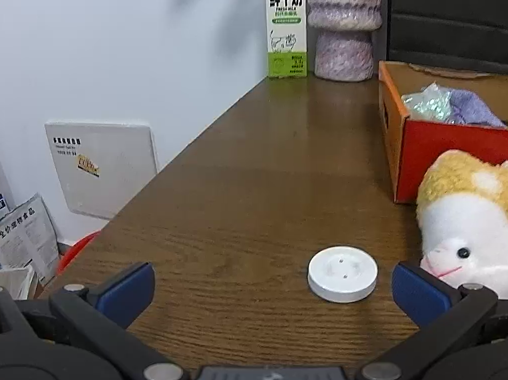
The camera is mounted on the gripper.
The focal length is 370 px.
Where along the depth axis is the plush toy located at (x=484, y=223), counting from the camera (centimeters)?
Around 17.7 cm.
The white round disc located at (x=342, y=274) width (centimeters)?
About 4.1 cm across.
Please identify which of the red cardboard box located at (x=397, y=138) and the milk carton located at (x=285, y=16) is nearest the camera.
The red cardboard box.
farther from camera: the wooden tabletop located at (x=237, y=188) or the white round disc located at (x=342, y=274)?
The more distant is the wooden tabletop.
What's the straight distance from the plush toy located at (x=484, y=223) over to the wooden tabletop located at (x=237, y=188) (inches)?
Best guess: 8.1 in.
